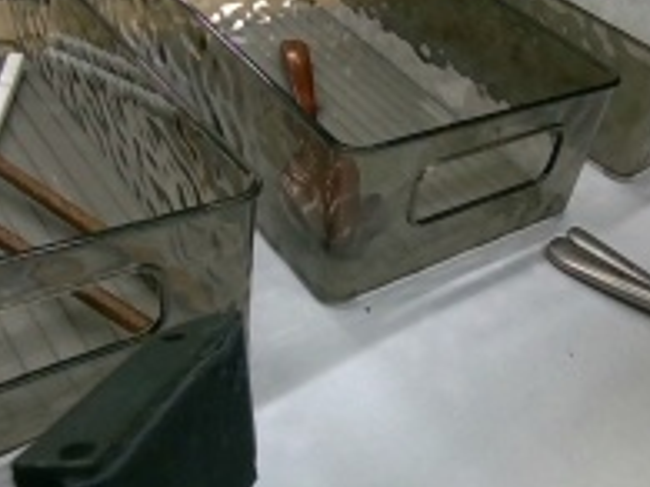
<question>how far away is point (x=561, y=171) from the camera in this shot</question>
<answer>Point (x=561, y=171) has a depth from the camera of 33.3 centimetres.</answer>
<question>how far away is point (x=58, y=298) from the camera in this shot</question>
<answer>Point (x=58, y=298) has a depth from the camera of 28.7 centimetres.</answer>
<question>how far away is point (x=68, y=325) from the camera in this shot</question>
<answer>Point (x=68, y=325) has a depth from the camera of 27.9 centimetres.</answer>
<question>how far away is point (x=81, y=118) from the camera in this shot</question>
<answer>Point (x=81, y=118) has a depth from the camera of 36.5 centimetres.</answer>
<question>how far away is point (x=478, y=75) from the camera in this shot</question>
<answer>Point (x=478, y=75) has a depth from the camera of 39.5 centimetres.</answer>
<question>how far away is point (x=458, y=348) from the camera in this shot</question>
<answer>Point (x=458, y=348) has a depth from the camera of 28.8 centimetres.</answer>
